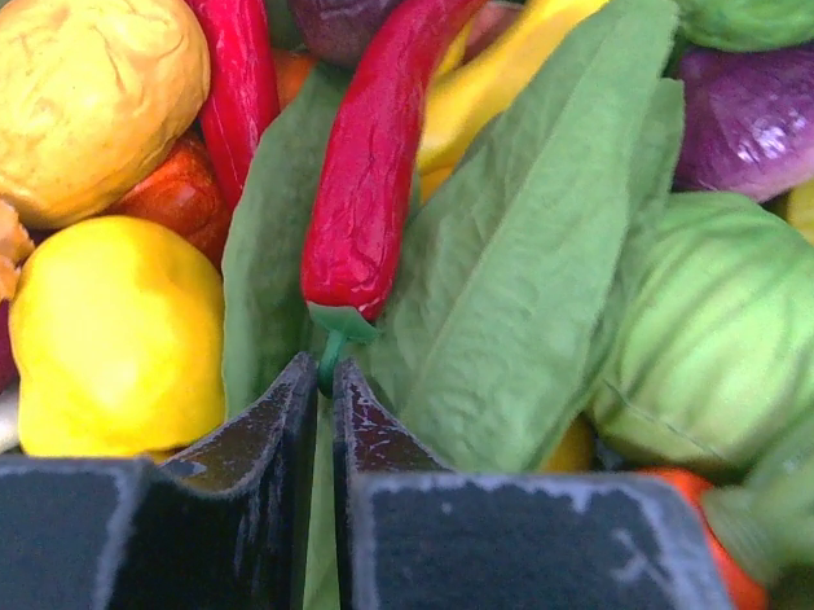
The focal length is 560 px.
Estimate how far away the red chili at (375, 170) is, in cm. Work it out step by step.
Actual size ≈ 2.4 cm
Edges: (326, 153), (410, 183)
Size in pixels = sqrt((410 - 326)^2 + (183 - 153)^2) = 89 px
Depth = focal length * actual size / size in pixels = 560 * 2.4 / 89 = 15.1 cm
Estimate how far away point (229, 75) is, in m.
0.18
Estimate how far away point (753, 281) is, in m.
0.14
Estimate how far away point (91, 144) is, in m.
0.15
